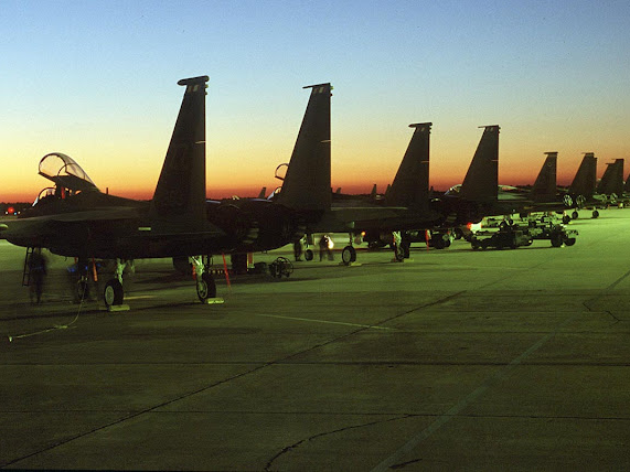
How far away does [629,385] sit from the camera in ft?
33.7

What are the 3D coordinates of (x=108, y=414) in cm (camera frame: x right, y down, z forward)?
(-237, 205, 936)

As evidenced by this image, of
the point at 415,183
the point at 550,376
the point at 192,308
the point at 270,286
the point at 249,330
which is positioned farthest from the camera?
the point at 415,183

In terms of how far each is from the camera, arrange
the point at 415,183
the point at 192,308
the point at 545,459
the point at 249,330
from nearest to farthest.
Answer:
the point at 545,459
the point at 249,330
the point at 192,308
the point at 415,183

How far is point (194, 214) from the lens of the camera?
60.1 feet

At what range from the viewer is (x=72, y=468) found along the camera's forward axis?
7.29m

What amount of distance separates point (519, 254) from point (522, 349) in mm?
26457

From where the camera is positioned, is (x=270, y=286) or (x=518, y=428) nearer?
(x=518, y=428)

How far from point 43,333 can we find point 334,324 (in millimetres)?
5793

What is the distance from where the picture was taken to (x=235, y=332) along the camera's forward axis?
617 inches

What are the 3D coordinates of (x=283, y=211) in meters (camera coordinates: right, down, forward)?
(-0.79, -0.61, 20.06)

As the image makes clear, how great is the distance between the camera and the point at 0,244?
66.3 m

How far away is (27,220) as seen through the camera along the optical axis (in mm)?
19623

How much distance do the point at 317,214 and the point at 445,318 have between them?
565 cm

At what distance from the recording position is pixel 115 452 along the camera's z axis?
7779 millimetres

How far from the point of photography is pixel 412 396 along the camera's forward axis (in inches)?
391

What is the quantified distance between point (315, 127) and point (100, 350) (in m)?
10.7

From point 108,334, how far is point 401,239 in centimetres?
2207

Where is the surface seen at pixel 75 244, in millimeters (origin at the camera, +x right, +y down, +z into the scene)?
(-5821, 201, 19809)

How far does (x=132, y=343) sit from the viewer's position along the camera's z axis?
1455cm

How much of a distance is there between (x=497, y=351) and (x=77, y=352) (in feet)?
22.8

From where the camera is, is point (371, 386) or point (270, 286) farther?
point (270, 286)

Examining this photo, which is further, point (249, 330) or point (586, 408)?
point (249, 330)
